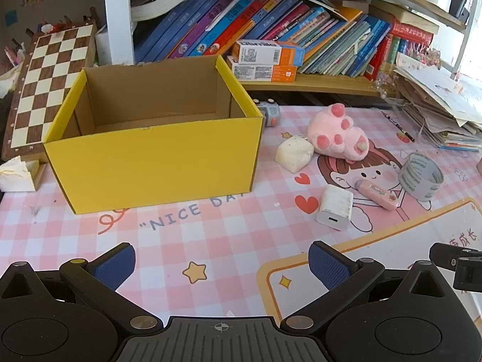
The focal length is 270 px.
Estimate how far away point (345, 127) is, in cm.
38.2
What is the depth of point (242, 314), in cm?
24.3
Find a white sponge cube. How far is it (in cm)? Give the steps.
Pixel: (294, 153)
Edge pixels: (282, 142), (307, 164)
Size in pixels = sqrt((307 - 282)^2 + (164 - 142)^2) = 33 px
Actual size ≈ 5.0 cm
Depth = focal length * actual size / size in pixels = 270 * 5.0 / 33 = 40.9 cm
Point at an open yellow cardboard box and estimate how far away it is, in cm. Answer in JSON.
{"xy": [158, 162], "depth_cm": 28.6}
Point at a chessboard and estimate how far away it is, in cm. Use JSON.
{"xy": [51, 87], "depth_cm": 36.7}
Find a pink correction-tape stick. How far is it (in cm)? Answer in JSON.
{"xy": [377, 191], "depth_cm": 35.3}
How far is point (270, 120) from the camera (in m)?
0.458
